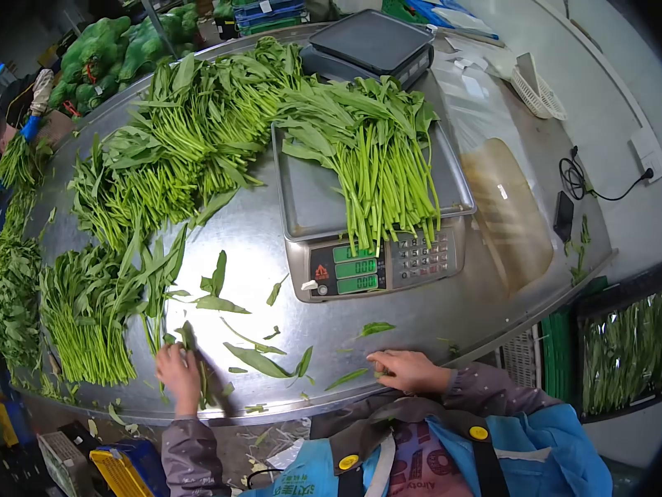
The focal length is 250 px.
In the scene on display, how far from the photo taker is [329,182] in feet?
1.364

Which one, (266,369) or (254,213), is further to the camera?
(254,213)

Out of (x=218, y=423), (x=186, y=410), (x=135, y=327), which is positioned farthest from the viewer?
(x=135, y=327)

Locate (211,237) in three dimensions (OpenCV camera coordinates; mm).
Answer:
(-254, -24, 498)

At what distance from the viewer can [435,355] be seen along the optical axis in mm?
464

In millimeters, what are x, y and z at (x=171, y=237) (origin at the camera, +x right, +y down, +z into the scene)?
(-362, -28, 495)

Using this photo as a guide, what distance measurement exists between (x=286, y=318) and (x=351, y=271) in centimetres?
15.3

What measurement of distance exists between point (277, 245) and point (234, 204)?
0.137 m

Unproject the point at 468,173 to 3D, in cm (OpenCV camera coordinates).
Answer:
(34.6, -18.8, 54.9)

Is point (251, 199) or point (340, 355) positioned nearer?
point (340, 355)

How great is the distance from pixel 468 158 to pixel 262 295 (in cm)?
58.2

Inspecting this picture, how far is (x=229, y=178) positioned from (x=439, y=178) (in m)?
0.430

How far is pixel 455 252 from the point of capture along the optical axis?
452mm

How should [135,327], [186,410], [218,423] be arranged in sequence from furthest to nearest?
1. [135,327]
2. [218,423]
3. [186,410]

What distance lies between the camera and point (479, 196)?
0.546 meters

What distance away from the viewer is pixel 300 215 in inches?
15.75

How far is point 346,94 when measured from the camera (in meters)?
0.383

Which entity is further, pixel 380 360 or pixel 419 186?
pixel 380 360

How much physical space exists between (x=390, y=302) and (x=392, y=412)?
0.851 feet

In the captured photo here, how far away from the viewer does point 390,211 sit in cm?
36.0

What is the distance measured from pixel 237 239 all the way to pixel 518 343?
111.1 cm

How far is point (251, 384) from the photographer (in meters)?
0.431

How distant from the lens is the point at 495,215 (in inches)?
20.63
